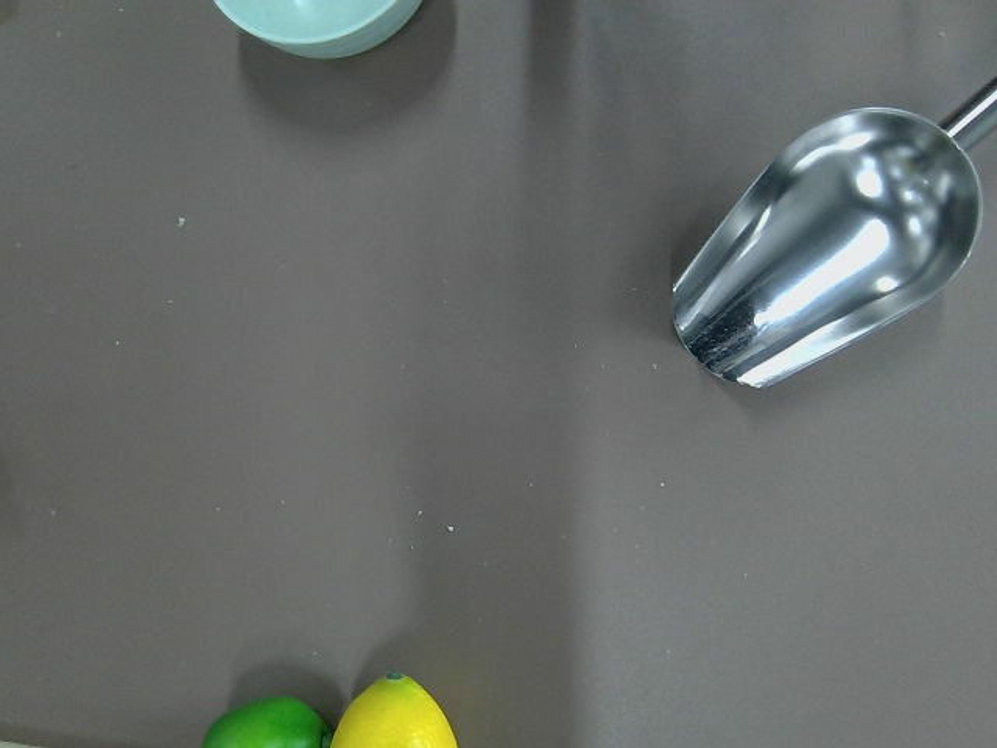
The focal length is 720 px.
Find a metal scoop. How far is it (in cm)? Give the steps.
Pixel: (852, 229)
Opposite edges: (800, 138), (896, 318)
Size in pixels = √((896 − 800)² + (318 − 138)²) = 204 px
Real size ≈ 9.8 cm
Distance from the camera = focal length × real size / size in pixels = 720 × 9.8 / 204 = 34.6 cm
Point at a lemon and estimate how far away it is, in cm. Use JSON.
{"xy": [393, 716], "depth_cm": 35.7}
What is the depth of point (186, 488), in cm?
42.9
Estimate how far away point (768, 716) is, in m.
0.368
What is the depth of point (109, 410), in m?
0.441
